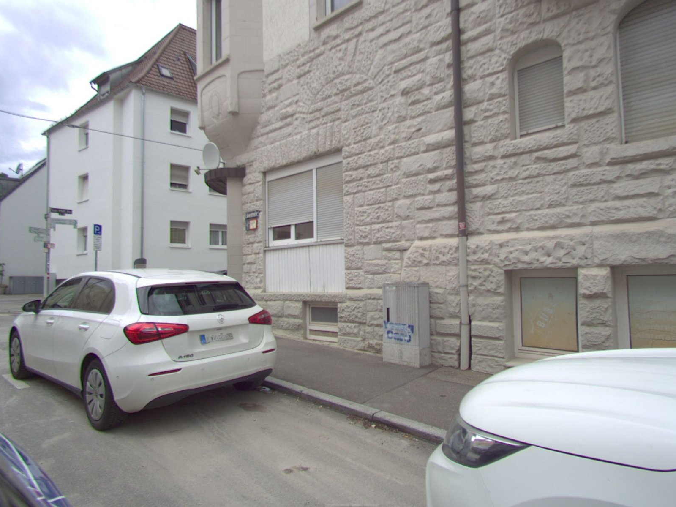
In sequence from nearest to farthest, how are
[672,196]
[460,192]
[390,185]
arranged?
1. [672,196]
2. [460,192]
3. [390,185]

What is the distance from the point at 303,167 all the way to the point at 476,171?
3.58 m

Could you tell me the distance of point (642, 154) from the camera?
164 inches

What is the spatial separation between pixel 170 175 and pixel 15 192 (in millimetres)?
18244

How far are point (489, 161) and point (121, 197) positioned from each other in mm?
20480

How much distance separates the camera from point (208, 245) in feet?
72.4

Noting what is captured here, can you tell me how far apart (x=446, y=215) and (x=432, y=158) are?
2.75 ft

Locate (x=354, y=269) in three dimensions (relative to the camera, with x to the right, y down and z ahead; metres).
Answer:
(0.27, 0.25, 6.84)

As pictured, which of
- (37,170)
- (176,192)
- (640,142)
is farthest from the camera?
(37,170)

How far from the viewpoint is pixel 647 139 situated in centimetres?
432

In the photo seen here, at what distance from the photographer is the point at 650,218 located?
413cm

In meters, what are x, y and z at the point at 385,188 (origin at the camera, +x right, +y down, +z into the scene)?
(0.74, -0.97, 6.45)

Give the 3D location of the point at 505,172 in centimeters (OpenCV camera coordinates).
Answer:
(210, -98, 517)

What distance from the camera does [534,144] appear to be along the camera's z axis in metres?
4.86

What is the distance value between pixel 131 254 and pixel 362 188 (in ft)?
53.5

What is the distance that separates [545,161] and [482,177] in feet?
2.60

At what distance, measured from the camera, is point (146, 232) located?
20.3 m

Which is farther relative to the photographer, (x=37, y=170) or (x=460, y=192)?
(x=37, y=170)

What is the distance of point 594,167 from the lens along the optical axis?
4476mm

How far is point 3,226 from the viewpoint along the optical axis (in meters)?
31.0

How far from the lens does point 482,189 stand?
5.40m

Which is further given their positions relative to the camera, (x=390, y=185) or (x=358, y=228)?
(x=358, y=228)

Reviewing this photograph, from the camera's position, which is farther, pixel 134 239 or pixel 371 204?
pixel 134 239
